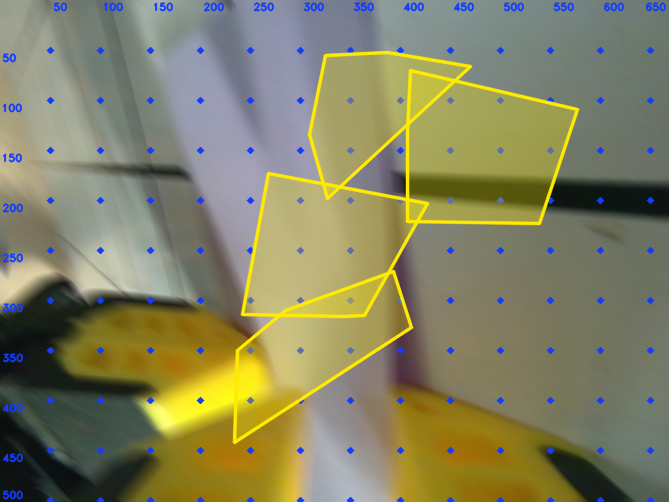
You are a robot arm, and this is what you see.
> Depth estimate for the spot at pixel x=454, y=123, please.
about 6.4 cm
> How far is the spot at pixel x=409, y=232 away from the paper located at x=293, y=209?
about 3.7 cm
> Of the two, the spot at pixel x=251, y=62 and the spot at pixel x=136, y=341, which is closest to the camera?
the spot at pixel x=251, y=62
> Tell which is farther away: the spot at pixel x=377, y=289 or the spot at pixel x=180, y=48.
the spot at pixel x=180, y=48
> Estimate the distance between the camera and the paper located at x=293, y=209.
about 10.5 cm
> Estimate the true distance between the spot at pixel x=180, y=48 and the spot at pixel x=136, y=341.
about 9.5 cm
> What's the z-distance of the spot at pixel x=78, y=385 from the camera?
about 11.7 cm
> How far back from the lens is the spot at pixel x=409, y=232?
about 7.7 cm
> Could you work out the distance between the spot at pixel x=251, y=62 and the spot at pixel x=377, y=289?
about 6.2 cm
